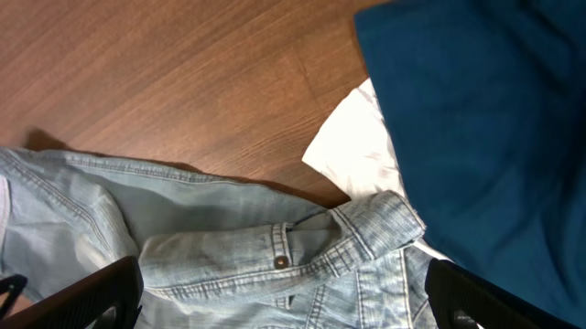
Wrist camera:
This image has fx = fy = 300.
what is distance of the waistband button at (281,261) to the camera
Round it. Answer in a sentence. I'd estimate 24 cm.
Which is nearer in depth, point (219,17) or point (472,213)? Tell me briefly. Point (472,213).
Point (394,68) is less than 30 cm from camera, true? Answer yes or no. Yes.
Compute the depth of point (127,294) in camera coordinates. Round it. Answer in a sentence. Point (127,294) sits about 9 cm away.
What's the z-distance of point (334,186) from the camera? Round it. Tell me briefly. Approximately 28 cm.
